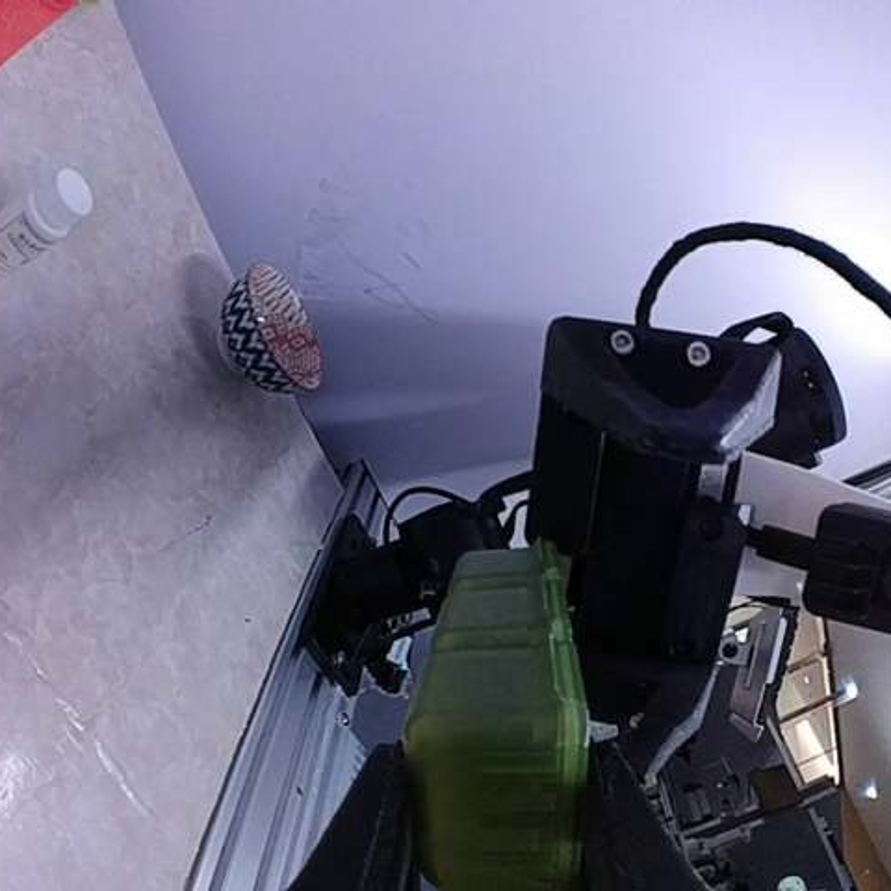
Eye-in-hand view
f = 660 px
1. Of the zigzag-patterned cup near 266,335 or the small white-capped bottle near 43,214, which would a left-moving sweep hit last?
The small white-capped bottle
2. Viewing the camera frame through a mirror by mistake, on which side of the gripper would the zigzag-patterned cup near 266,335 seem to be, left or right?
Right
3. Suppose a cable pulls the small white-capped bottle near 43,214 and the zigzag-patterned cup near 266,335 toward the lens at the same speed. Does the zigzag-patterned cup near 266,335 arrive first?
No
